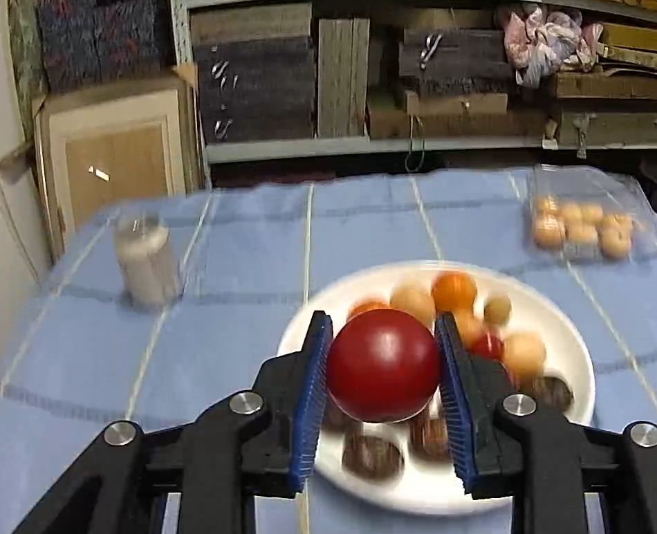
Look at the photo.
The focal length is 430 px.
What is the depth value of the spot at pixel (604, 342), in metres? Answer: 0.354 m.
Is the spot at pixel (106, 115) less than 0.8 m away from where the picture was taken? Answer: Nope.
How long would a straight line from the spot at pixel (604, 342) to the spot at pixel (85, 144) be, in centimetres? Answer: 147.3 cm.
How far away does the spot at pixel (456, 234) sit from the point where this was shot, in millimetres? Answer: 526 mm.
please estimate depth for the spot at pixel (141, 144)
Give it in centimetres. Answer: 122.7 cm.
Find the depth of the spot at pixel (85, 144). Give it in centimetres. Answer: 122.0 cm.
